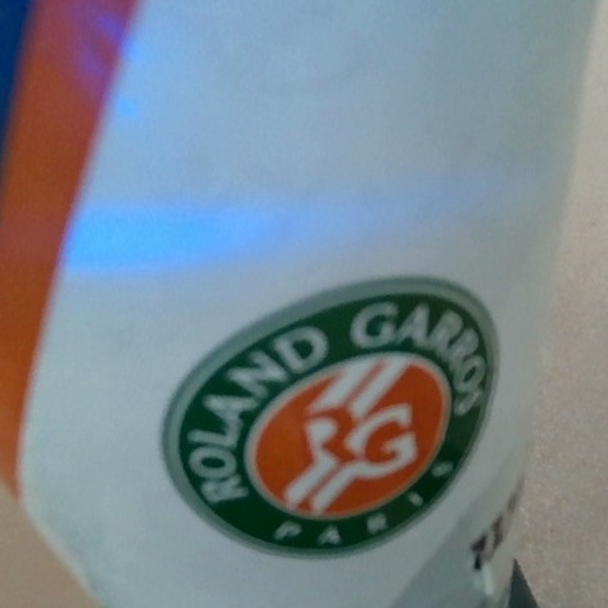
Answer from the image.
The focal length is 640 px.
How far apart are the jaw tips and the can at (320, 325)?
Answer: 121 mm
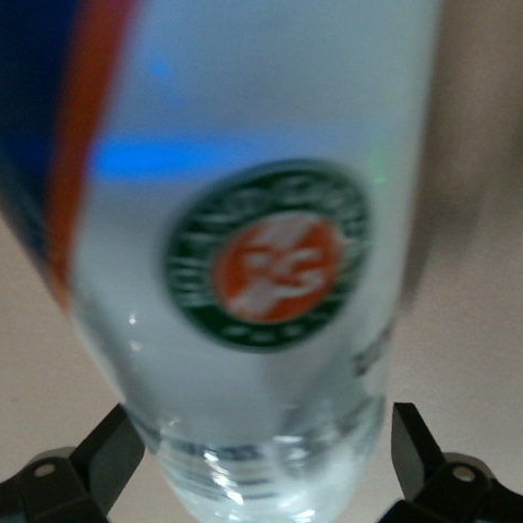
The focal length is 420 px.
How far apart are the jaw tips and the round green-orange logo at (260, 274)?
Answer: 81 mm
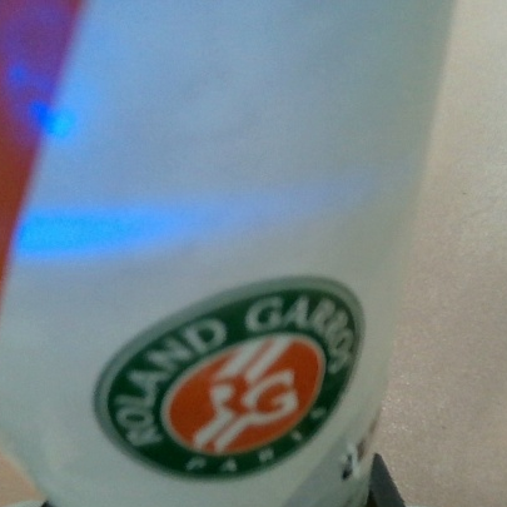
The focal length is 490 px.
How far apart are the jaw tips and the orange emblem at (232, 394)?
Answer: 104 mm
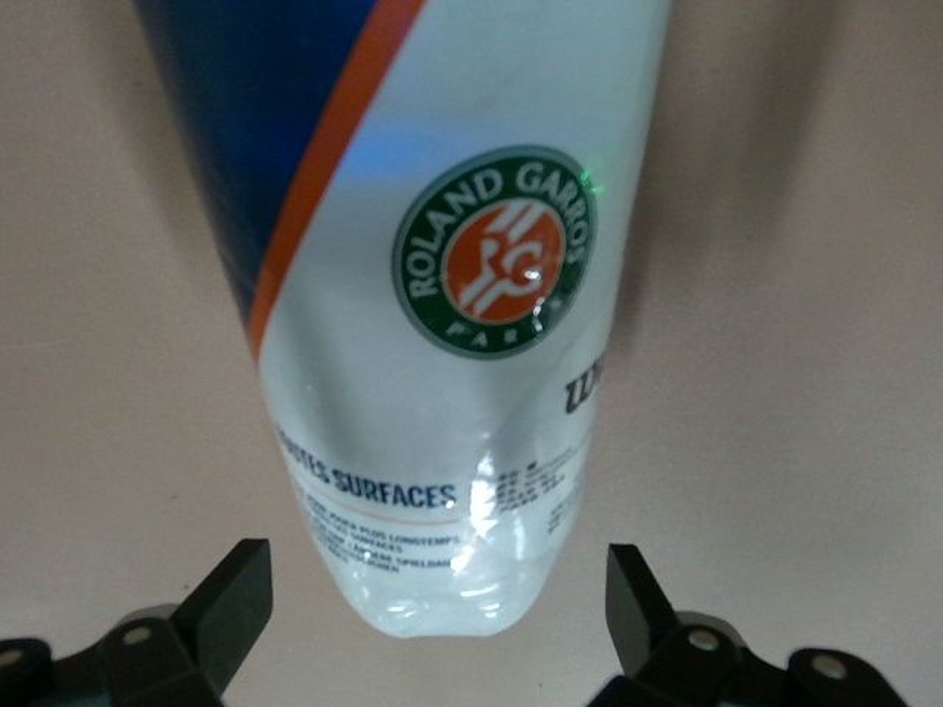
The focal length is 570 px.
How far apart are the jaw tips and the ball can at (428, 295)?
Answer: 114 mm
